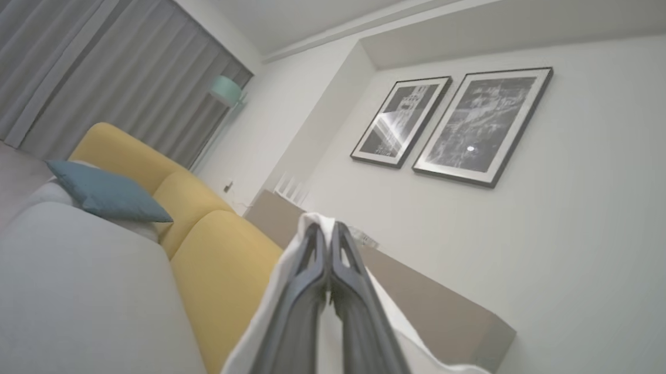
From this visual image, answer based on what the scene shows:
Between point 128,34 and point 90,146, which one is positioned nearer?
point 90,146

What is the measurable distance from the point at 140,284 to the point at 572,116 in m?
1.696

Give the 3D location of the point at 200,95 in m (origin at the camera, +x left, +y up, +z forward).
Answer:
(1.544, 1.075, 3.368)

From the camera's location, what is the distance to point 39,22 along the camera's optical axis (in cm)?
241.1

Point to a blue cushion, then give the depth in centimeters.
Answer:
[109,194], 134.5 centimeters

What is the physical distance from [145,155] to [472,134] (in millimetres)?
2429

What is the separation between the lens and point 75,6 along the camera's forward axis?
2547 millimetres

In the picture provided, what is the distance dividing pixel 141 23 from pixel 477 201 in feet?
11.609

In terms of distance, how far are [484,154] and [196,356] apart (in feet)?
4.275

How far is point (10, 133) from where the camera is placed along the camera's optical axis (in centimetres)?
238.2

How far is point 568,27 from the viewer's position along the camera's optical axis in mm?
1286

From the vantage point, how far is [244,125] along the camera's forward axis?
2843mm

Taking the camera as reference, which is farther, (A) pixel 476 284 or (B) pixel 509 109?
(B) pixel 509 109

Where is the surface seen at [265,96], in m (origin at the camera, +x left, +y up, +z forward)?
(0.672, 0.902, 2.899)

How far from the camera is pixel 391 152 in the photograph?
1.651 metres

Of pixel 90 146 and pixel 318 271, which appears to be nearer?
pixel 318 271

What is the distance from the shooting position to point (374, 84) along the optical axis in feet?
7.295

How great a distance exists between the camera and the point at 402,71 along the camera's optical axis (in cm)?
208.3
